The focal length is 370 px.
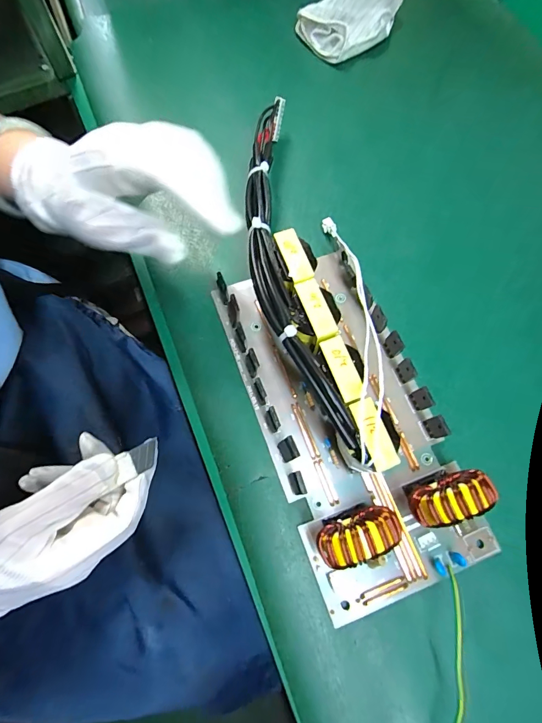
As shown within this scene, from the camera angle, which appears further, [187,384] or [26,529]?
[187,384]

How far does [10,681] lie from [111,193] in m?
0.354

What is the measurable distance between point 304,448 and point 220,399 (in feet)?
0.249

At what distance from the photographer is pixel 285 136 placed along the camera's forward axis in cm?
38.5

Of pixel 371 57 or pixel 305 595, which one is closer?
pixel 305 595

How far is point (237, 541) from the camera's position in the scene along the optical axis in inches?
10.49

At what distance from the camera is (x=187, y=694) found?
0.844ft

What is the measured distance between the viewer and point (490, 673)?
252 mm

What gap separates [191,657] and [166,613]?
0.035m

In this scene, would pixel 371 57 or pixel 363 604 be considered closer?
pixel 363 604

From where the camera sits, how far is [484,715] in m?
0.244

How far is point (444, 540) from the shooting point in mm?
261

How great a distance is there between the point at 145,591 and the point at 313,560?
0.400ft

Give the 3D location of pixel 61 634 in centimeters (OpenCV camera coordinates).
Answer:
(-15.4, 20.1, 27.3)

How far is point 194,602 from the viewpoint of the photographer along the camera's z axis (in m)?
0.275

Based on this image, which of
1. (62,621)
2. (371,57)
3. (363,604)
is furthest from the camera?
(371,57)

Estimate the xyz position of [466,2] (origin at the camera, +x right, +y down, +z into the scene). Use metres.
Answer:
(0.240, -0.441, 0.455)

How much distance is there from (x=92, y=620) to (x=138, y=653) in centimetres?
4.7

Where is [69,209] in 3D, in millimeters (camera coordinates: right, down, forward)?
(-125, -94, 230)

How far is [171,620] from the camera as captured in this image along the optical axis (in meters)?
0.259

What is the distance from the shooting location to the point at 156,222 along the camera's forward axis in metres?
0.231

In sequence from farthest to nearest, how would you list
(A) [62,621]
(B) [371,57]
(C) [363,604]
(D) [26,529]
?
(B) [371,57]
(A) [62,621]
(C) [363,604]
(D) [26,529]

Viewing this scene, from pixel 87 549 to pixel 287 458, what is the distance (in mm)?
142
